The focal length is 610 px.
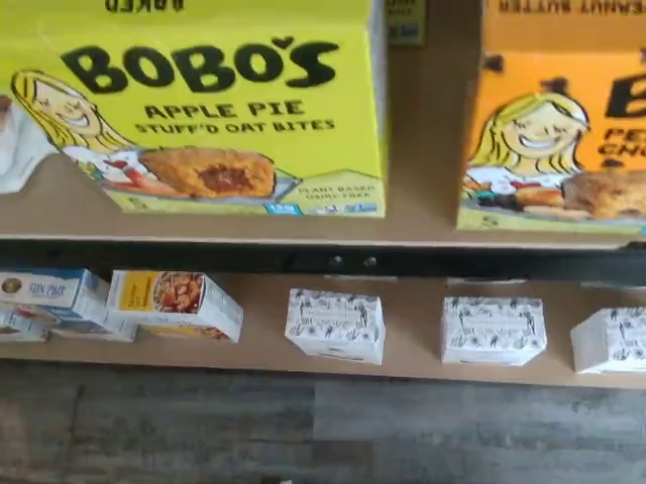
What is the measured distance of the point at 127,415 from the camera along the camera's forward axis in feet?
3.371

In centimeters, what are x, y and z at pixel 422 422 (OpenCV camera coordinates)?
(14.3, 26.7, 95.8)

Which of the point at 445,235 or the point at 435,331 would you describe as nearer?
the point at 445,235

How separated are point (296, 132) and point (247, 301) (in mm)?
758

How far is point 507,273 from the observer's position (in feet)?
1.192

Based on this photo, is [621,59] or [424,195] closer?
[621,59]

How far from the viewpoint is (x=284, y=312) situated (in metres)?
0.982

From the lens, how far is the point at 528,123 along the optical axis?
22.3cm

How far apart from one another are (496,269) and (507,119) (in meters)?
0.153

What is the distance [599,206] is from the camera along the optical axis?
10.99 inches

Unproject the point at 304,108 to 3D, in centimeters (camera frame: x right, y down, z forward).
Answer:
(-1.1, -5.8, 24.2)

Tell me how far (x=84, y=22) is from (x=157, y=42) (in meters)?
0.026

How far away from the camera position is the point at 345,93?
232mm

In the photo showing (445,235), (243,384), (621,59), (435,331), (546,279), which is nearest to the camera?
(621,59)

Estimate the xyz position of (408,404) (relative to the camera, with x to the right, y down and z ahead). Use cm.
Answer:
(12.2, 24.2, 97.0)

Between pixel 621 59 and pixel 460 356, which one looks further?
pixel 460 356

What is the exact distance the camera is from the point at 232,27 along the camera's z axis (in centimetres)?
20.6

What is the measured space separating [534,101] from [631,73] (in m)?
0.031

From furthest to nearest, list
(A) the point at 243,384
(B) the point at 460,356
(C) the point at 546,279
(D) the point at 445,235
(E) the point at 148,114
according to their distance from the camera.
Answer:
1. (A) the point at 243,384
2. (B) the point at 460,356
3. (C) the point at 546,279
4. (D) the point at 445,235
5. (E) the point at 148,114

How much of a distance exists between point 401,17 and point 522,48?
170mm

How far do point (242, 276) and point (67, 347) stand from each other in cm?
30.8

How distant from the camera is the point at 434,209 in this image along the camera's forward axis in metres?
0.333

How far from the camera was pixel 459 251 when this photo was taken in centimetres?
33.6
